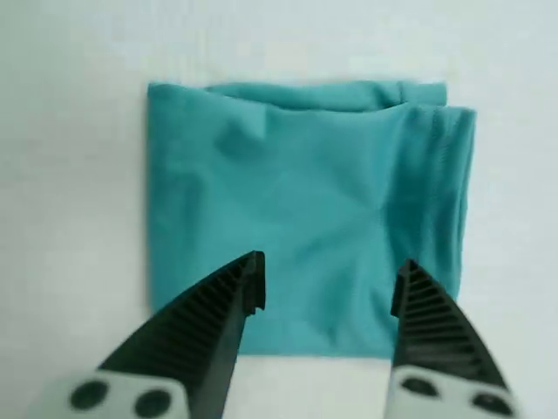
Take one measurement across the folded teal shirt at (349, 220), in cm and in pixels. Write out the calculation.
Actual size ≈ 16.2 cm
Edge pixels: (146, 220), (464, 220)
Size in pixels = 464 - 146 = 318 px
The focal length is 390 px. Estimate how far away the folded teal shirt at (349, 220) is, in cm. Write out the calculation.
Depth = focal length * actual size / size in pixels = 390 * 16.2 / 318 = 19.9 cm
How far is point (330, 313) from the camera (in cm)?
20.8
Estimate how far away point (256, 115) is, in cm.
19.6
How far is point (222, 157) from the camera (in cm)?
19.8
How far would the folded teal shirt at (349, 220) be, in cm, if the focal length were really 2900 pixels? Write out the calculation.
Depth = focal length * actual size / size in pixels = 2900 * 16.2 / 318 = 147.7 cm
